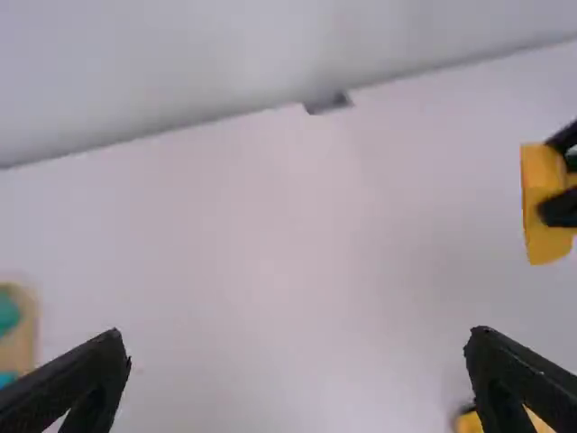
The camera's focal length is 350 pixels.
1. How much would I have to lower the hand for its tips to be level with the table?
213mm
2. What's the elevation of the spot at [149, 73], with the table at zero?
56mm
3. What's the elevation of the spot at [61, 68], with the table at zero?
80mm
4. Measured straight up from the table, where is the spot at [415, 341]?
0mm
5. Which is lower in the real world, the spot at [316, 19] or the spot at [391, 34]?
the spot at [391, 34]
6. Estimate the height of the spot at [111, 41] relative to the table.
97mm
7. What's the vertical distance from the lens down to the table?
312mm
